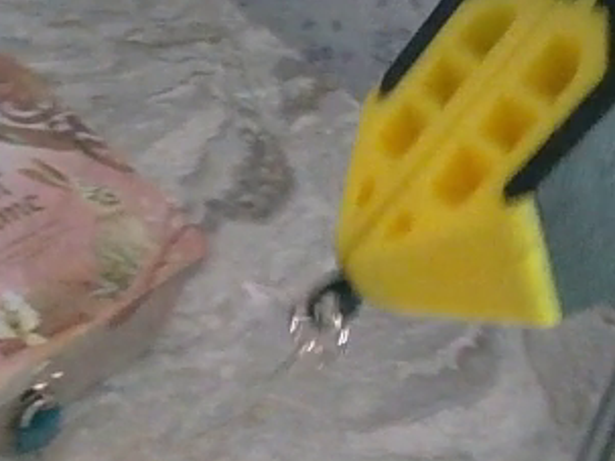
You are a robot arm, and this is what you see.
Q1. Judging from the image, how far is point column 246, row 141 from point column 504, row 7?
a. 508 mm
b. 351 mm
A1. a

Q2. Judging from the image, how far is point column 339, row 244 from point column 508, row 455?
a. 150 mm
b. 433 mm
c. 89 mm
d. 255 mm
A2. b

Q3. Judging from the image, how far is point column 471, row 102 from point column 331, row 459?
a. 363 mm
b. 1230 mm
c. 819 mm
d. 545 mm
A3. a

